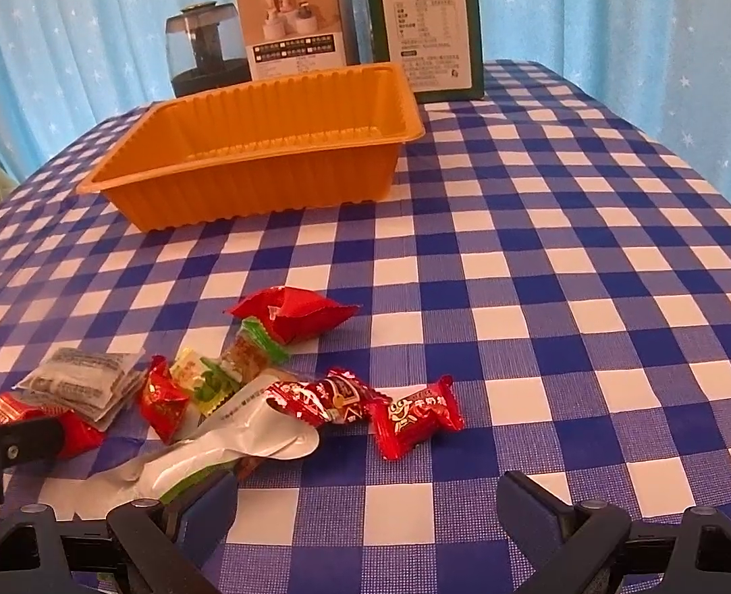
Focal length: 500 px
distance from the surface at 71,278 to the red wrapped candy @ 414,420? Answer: That's roughly 32.1 cm.
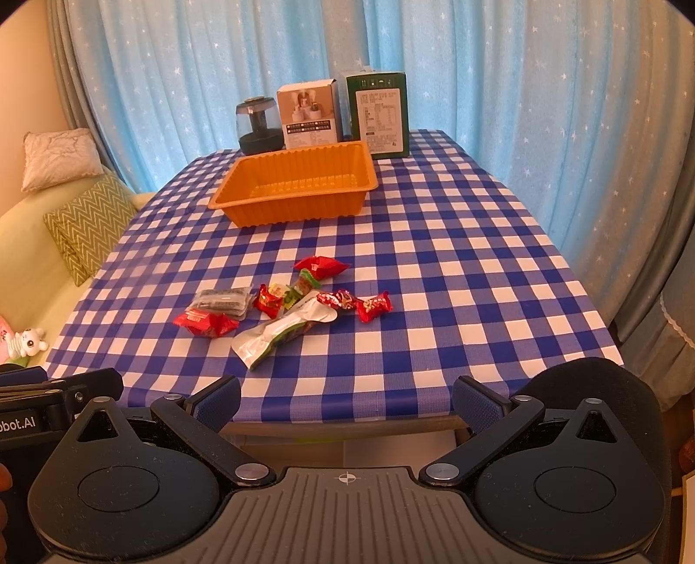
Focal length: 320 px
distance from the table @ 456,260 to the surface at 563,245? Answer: That's roughly 96.0 cm.
